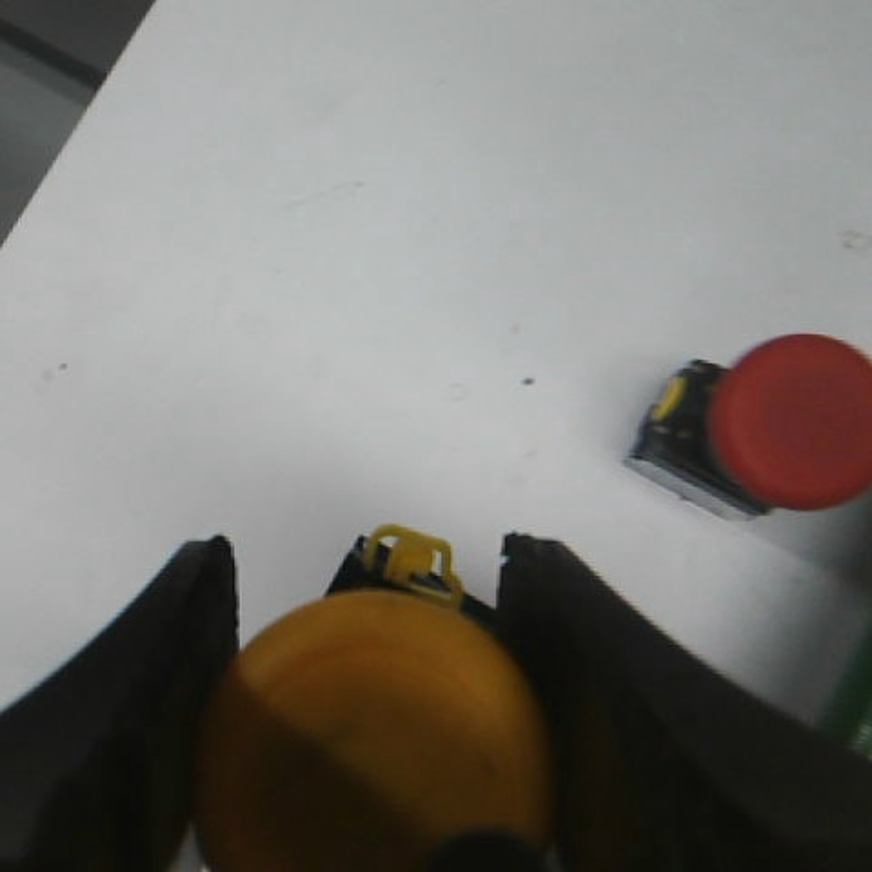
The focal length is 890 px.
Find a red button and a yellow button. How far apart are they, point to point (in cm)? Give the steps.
Red button: at (783, 424), depth ~ 19.0 cm
Yellow button: at (373, 736), depth ~ 9.1 cm
Difference in the image plane ~ 9.2 cm
Depth difference = 19.0 - 9.1 = 9.9 cm
Distance = sqrt(difference in the image plane**2 + depth difference**2) = sqrt(9.2**2 + 9.9**2) = 13.5 cm
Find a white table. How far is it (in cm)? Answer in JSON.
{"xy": [380, 273], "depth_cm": 27.5}
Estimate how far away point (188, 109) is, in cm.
28.5
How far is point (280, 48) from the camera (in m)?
0.286
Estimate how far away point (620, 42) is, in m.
0.281
